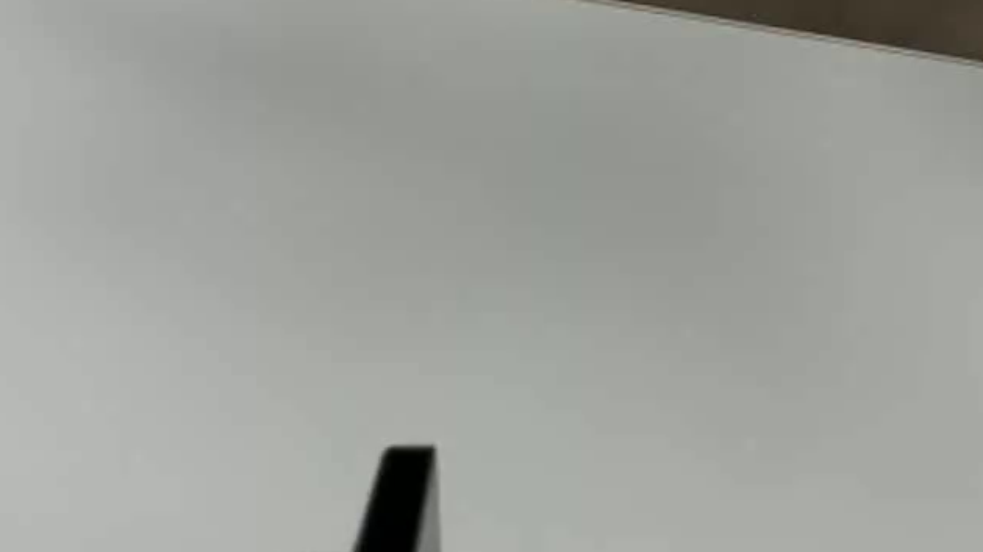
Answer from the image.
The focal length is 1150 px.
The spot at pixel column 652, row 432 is 0.0 centimetres above the table.
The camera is 49.0 centimetres above the table.
